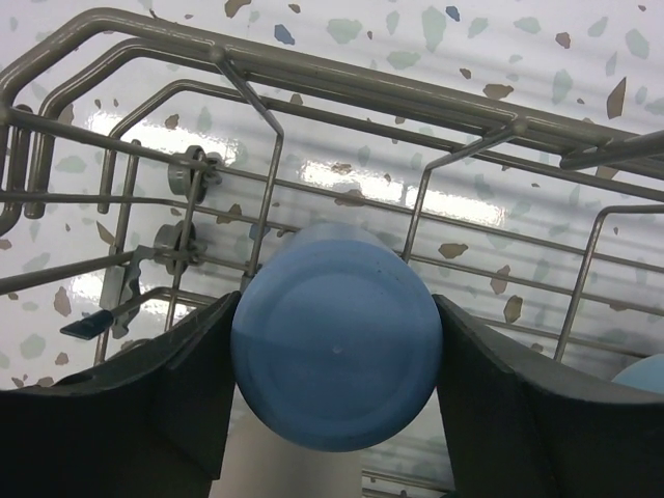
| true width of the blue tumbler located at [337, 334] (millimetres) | 60 |
